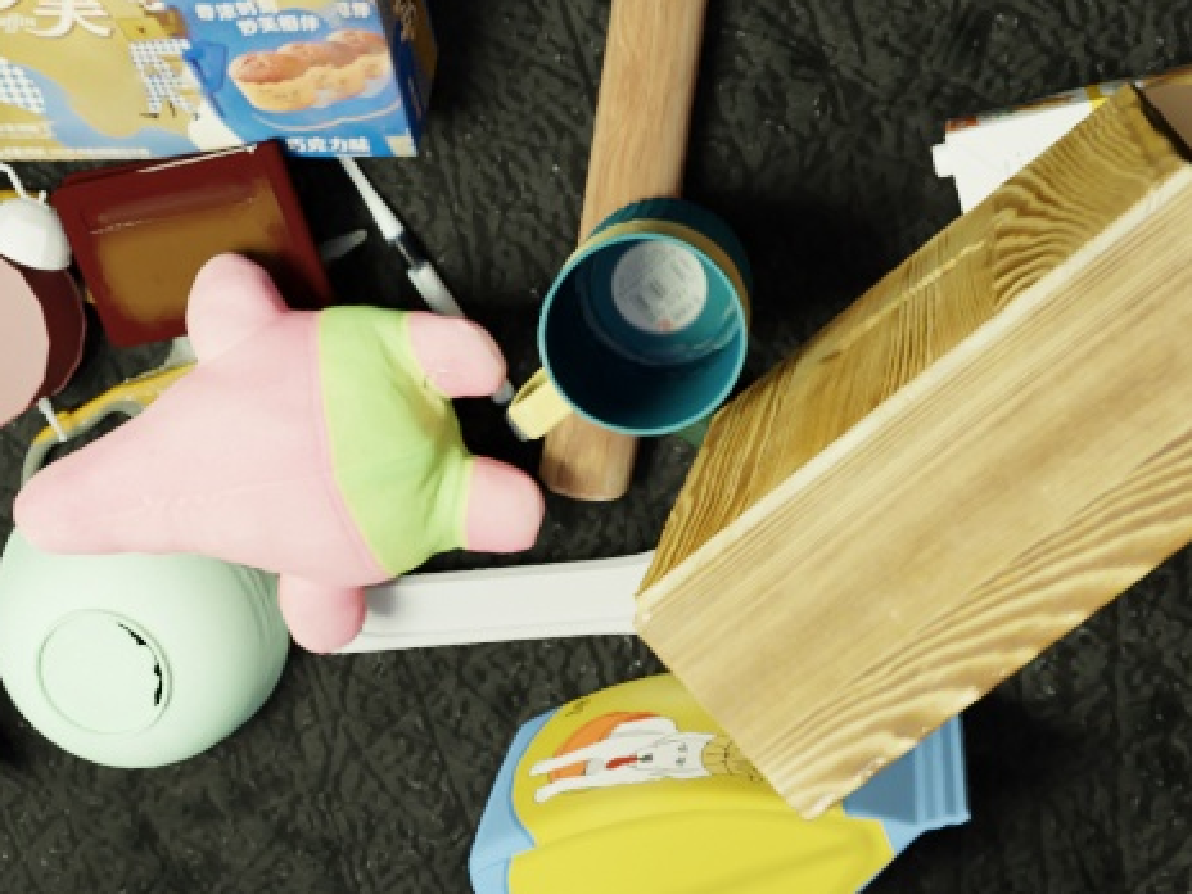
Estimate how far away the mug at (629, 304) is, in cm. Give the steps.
Opposite edges: (536, 322), (749, 322)
True size across the view ≈ 8.9 cm
Size in pixels = 749 - 536 = 213 px
Focal length ≈ 2360 px
Distance = focal length × true size / size in pixels = 2360 × 8.9 / 213 = 98.6 cm
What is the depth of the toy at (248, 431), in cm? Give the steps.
Opposite edges: (17, 527), (543, 497)
True size across the view ≈ 23.6 cm
Size in pixels = √((543 - 17)² + (527 - 497)²) = 527 px
Distance = focal length × true size / size in pixels = 2360 × 23.6 / 527 = 105.7 cm
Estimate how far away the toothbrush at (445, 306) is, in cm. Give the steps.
Opposite edges: (347, 157), (531, 442)
True size across the view ≈ 15.7 cm
Size in pixels = √((531 - 347)² + (442 - 157)²) = 339 px
Distance = focal length × true size / size in pixels = 2360 × 15.7 / 339 = 109.3 cm
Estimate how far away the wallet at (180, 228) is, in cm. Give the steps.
Opposite edges: (75, 264), (303, 211)
True size across the view ≈ 10.7 cm
Size in pixels = √((303 - 75)² + (264 - 211)²) = 234 px
Distance = focal length × true size / size in pixels = 2360 × 10.7 / 234 = 107.9 cm
